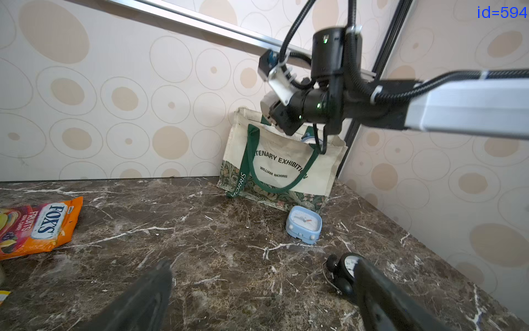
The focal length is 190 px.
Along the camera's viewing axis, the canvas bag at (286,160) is forty-seven centimetres out.
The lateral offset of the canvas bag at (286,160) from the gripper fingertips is six centimetres right.
